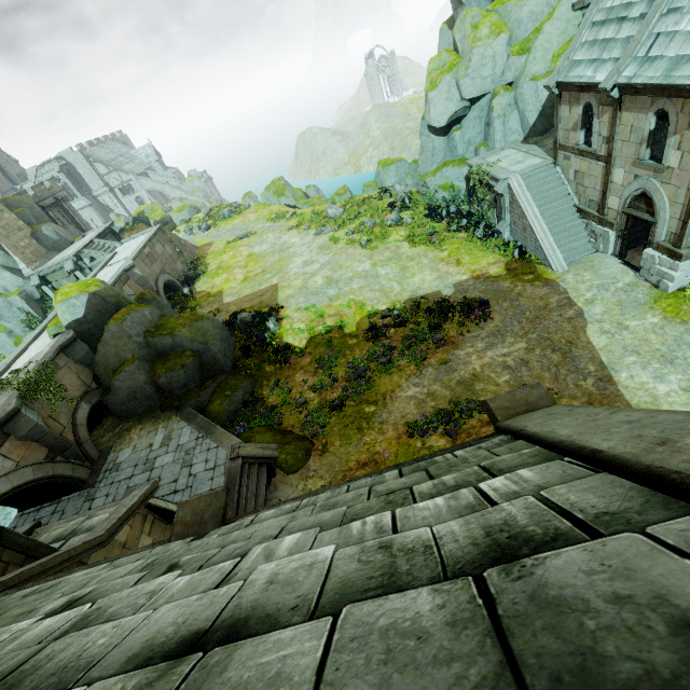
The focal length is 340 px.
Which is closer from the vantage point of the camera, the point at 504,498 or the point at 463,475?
the point at 504,498

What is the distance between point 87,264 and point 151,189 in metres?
45.4

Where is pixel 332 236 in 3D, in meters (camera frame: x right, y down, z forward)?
(-1.01, -8.80, 28.02)

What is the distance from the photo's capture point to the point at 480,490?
271cm

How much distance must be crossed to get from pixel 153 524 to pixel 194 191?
75.3 metres

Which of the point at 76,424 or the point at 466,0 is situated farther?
the point at 466,0

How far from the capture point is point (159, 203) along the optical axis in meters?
63.7

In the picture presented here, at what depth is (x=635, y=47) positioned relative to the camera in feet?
43.0

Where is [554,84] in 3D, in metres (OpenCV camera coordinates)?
(10.12, -12.57, 16.66)

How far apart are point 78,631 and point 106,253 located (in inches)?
1410

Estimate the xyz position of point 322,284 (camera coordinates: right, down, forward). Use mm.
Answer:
(-1524, -4202, 23797)

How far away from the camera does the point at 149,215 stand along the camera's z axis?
51.2 m

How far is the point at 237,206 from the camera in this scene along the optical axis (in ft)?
148

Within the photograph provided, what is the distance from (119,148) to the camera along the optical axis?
71.1m

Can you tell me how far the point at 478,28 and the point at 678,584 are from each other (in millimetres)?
29408

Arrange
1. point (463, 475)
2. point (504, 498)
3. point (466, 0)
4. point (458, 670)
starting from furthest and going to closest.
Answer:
point (466, 0), point (463, 475), point (504, 498), point (458, 670)

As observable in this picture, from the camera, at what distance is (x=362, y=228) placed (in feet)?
90.1

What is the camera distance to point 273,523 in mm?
4004

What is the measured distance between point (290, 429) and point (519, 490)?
49.0 ft

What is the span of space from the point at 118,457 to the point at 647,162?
2741 cm

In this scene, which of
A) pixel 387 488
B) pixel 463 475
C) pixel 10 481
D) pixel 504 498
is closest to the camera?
pixel 504 498

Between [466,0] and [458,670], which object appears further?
[466,0]

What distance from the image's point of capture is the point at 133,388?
18875mm
